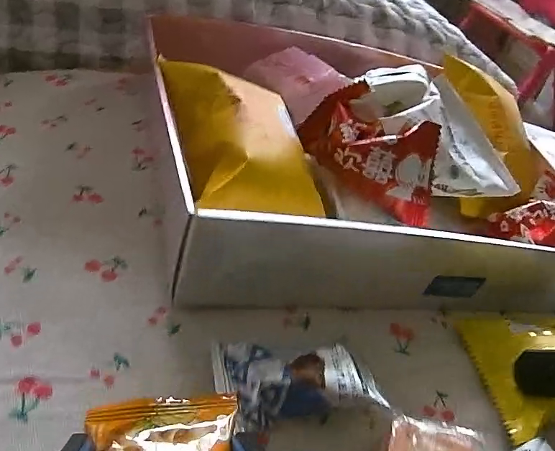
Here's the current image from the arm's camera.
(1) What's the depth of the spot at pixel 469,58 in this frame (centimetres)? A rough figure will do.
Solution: Roughly 47 centimetres.
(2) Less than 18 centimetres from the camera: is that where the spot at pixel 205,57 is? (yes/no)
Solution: No.
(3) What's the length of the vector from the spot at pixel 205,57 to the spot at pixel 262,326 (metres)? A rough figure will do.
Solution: Approximately 0.20 metres.
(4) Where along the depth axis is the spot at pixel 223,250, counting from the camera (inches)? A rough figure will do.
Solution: It's 7 inches away.
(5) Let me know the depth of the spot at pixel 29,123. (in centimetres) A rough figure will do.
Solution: 27 centimetres, roughly.
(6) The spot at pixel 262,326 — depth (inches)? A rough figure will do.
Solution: It's 8 inches away.
